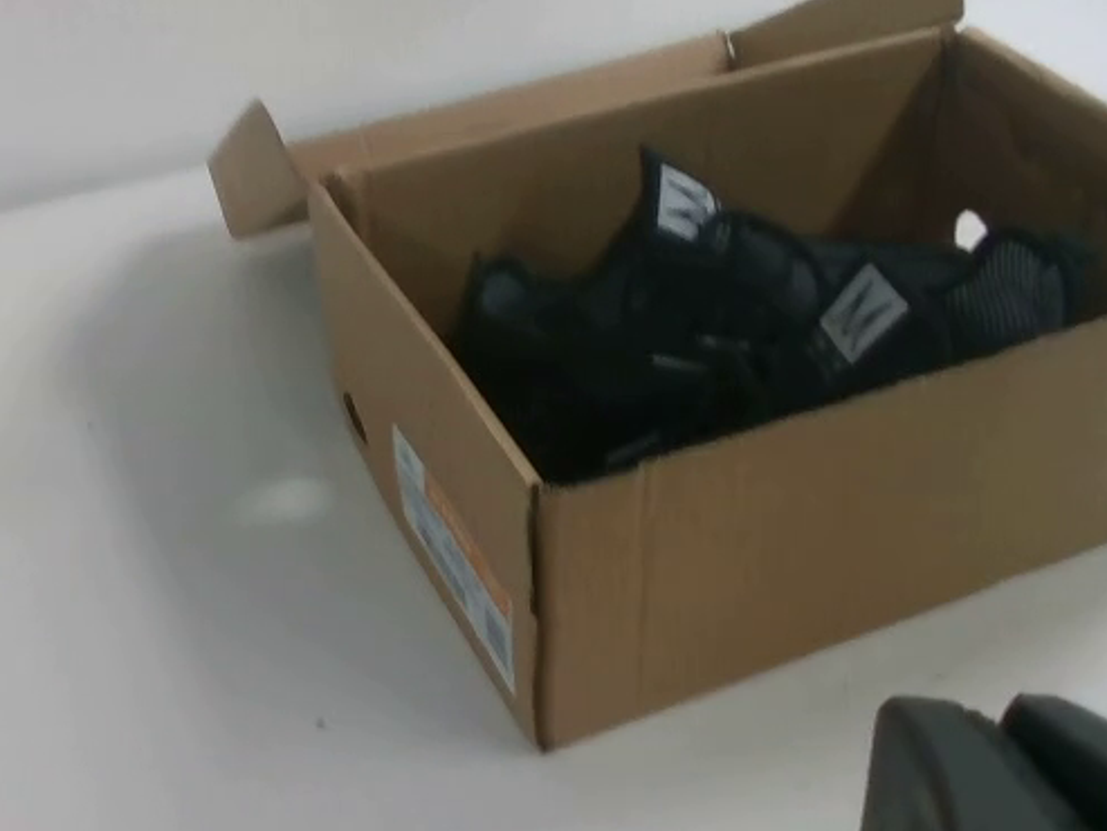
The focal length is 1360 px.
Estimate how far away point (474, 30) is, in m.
0.858
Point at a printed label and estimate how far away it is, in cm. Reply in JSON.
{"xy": [865, 308], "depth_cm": 48.9}
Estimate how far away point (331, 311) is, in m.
0.575
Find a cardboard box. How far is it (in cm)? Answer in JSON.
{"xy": [616, 596], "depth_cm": 44.4}
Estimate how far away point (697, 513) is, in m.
0.434
